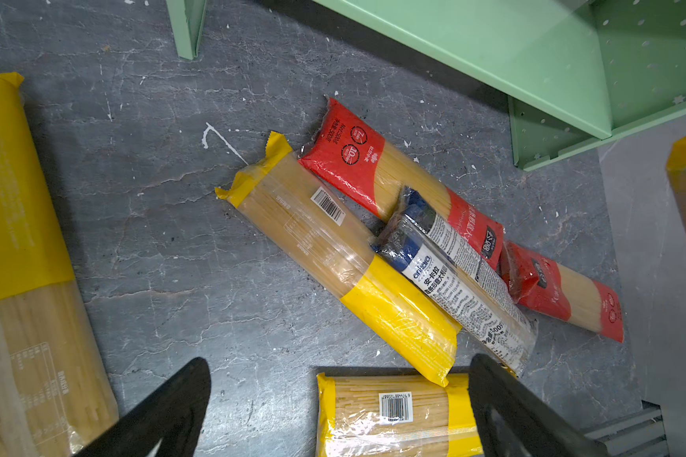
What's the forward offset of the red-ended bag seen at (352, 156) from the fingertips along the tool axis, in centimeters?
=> 22.9 centimeters
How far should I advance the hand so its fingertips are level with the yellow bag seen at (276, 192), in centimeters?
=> 17.3 centimeters
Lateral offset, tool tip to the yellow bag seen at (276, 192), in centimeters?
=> left: 5.7 centimeters
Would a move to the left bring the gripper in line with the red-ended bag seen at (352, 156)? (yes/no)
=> no
